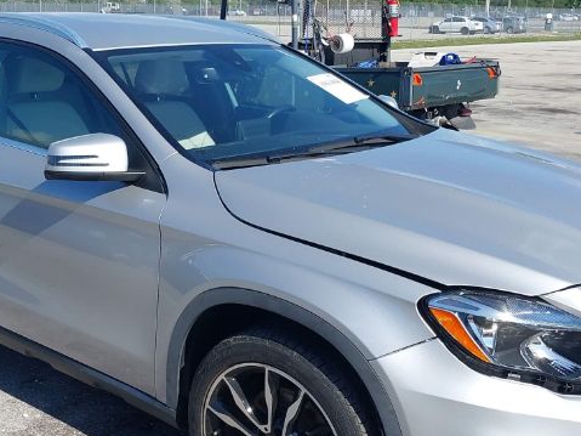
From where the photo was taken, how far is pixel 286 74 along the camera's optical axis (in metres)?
4.05

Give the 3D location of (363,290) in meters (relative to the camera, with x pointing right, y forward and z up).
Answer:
(0.21, 2.48, -0.21)

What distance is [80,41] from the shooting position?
11.5 feet

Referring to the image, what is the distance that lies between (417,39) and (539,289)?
43.5 m

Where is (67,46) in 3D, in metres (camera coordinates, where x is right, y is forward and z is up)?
(-0.92, 3.51, 0.70)

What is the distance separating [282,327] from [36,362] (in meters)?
2.20

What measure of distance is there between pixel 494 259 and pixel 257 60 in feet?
6.27

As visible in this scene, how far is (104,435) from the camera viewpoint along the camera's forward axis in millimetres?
3688

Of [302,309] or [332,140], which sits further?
[332,140]

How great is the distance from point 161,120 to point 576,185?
1578mm

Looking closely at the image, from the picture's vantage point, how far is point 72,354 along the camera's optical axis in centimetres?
343

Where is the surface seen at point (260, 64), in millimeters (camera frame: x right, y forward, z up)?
(-143, 4012, 712)

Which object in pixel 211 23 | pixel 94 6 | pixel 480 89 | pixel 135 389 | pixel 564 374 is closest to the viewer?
pixel 564 374

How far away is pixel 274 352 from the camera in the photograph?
264 centimetres

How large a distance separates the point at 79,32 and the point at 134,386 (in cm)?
151

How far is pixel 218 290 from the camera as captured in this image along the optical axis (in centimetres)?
276

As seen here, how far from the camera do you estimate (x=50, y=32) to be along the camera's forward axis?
11.9ft

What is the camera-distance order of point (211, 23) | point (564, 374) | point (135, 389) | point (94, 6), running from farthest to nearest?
1. point (94, 6)
2. point (211, 23)
3. point (135, 389)
4. point (564, 374)

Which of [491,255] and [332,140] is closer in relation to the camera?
[491,255]

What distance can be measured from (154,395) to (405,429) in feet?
3.65

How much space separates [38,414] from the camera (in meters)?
3.87

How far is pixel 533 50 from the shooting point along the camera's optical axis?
38.1 metres

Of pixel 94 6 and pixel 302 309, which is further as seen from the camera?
pixel 94 6
